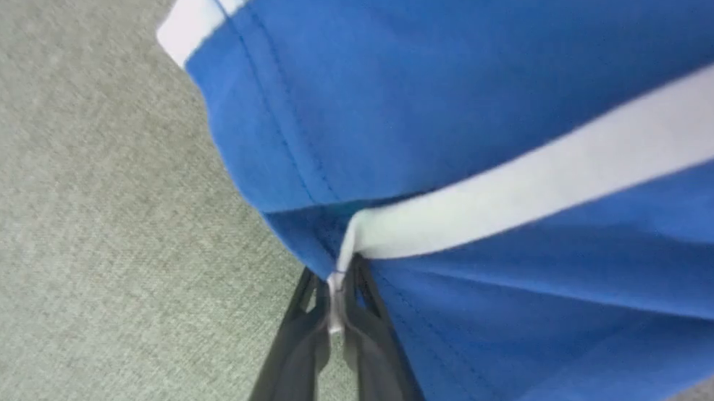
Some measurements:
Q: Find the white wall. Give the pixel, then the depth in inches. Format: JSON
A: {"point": null, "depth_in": null}
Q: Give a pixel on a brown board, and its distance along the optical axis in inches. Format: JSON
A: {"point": null, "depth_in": null}
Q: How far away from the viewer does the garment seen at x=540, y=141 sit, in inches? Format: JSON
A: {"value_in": 3}
